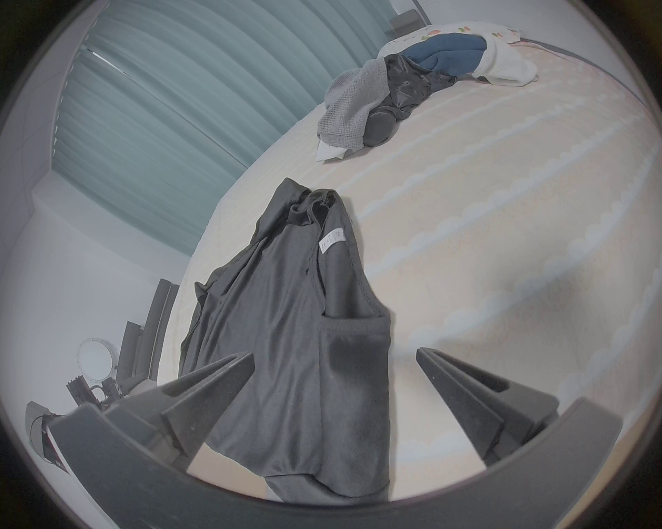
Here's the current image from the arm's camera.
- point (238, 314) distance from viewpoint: 28 cm
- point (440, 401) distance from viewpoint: 9 cm
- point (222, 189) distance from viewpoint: 148 cm
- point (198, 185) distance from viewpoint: 139 cm
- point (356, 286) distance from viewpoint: 17 cm
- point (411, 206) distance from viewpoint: 17 cm
